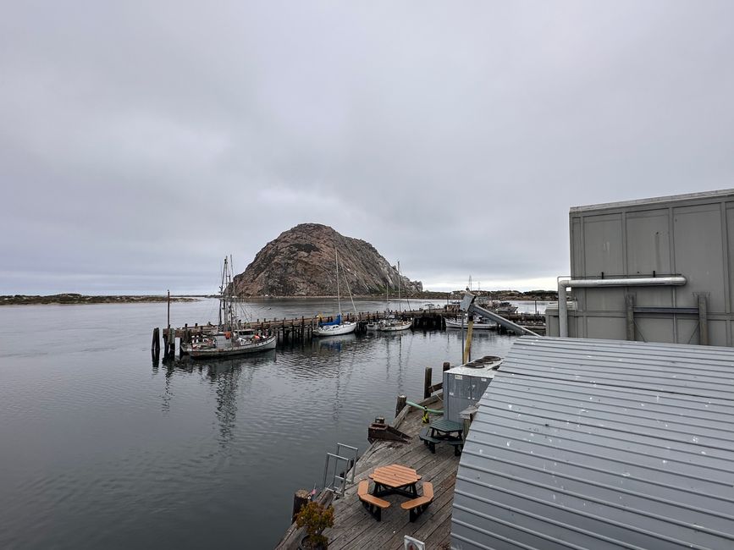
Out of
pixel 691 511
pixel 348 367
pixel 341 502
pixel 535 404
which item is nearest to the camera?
pixel 691 511

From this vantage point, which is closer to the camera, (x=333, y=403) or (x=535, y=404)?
(x=535, y=404)

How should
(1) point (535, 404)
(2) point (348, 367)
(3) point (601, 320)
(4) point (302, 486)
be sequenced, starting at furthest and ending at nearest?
(2) point (348, 367), (4) point (302, 486), (3) point (601, 320), (1) point (535, 404)

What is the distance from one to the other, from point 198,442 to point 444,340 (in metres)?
52.6

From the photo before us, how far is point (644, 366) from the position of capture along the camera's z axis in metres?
7.68

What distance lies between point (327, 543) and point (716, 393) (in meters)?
8.46

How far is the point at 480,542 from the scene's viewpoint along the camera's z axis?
6.44 meters

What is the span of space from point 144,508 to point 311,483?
6986mm

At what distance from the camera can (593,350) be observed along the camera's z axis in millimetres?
8664

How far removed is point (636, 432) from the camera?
20.7 feet

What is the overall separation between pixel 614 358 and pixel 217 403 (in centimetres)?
2987

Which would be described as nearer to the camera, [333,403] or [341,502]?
[341,502]

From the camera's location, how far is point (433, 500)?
10.4 m

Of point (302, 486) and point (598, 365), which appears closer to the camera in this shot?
point (598, 365)

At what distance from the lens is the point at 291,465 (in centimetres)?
1905

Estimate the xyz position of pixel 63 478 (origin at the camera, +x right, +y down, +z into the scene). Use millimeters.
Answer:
(-14821, 9957, 17906)

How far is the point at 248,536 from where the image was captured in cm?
1370

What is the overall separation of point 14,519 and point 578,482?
2047cm

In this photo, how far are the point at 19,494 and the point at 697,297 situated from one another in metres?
27.7

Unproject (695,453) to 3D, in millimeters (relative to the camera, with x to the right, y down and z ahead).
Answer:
(5179, 2823, 5773)

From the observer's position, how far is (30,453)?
20844 mm

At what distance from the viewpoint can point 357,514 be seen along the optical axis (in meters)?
9.95

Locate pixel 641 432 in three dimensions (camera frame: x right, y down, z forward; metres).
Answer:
(4.71, 2.71, 6.29)
